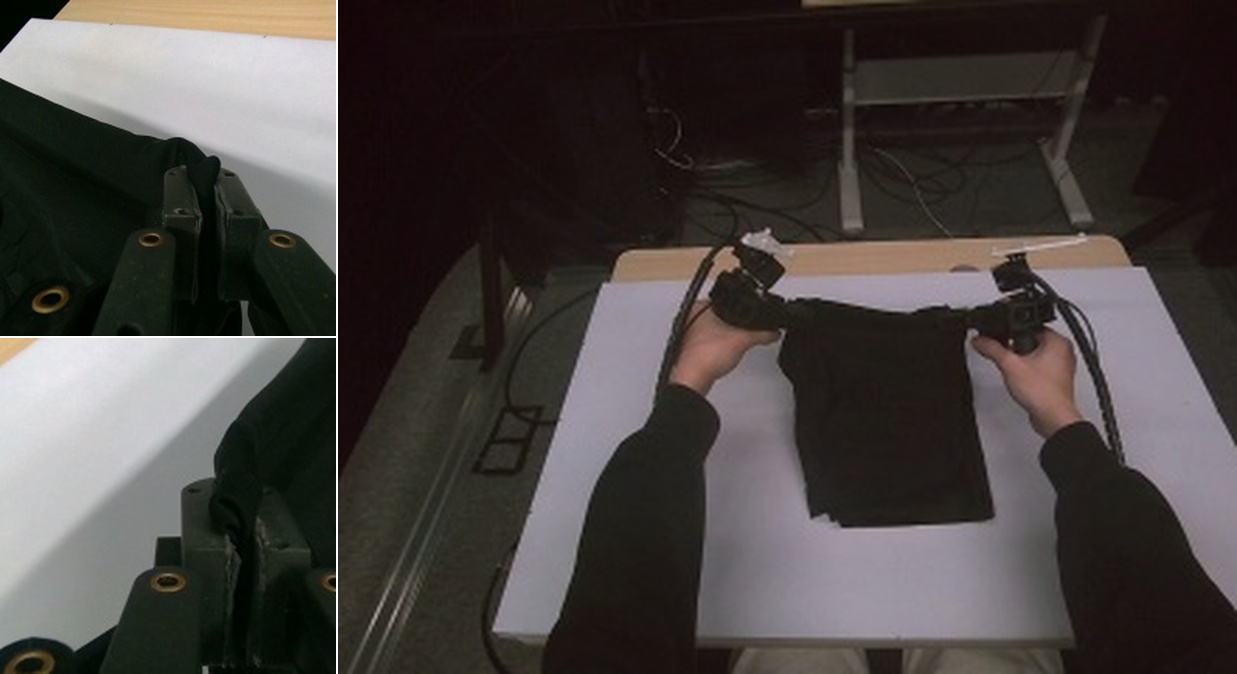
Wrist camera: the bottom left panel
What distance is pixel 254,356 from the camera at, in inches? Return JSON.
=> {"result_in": 10.4}
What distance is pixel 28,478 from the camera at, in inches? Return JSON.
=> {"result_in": 8.8}
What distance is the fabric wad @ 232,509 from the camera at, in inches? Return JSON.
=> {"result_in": 3.5}
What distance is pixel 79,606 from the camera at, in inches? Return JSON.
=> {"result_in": 7.7}
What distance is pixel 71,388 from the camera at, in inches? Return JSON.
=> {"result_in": 9.9}
